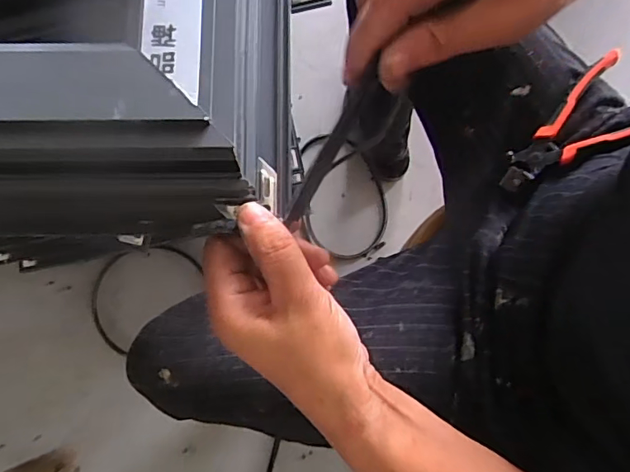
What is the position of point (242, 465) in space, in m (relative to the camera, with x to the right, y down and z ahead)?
(-0.133, 0.421, 0.894)

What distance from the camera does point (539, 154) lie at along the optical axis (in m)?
0.502

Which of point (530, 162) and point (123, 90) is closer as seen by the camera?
point (123, 90)

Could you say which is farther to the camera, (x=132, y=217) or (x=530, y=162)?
(x=530, y=162)

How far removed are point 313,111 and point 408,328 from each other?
655mm

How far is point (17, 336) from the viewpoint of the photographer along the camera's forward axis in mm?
946

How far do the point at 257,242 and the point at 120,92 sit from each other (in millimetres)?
94

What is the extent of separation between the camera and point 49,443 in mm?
882

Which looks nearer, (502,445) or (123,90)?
(123,90)

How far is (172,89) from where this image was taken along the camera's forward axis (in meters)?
0.199

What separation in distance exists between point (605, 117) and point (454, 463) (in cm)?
38.6

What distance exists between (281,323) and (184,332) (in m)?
0.279

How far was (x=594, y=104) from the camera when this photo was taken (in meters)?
0.506

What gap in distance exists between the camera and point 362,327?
0.494 metres

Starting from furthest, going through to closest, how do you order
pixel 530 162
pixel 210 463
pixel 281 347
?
pixel 210 463 → pixel 530 162 → pixel 281 347

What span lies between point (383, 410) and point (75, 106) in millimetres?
214

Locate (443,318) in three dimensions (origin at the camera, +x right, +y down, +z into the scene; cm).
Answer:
(12.8, 8.3, 49.6)

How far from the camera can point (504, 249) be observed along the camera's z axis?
1.550 ft

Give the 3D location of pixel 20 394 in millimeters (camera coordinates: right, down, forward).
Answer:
(-564, 303, 916)

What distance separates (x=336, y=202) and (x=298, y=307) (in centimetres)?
75.9

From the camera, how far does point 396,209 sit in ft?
3.272

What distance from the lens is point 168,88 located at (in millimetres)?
199

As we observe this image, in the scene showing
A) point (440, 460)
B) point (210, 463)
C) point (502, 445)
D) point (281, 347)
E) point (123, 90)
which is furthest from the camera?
point (210, 463)
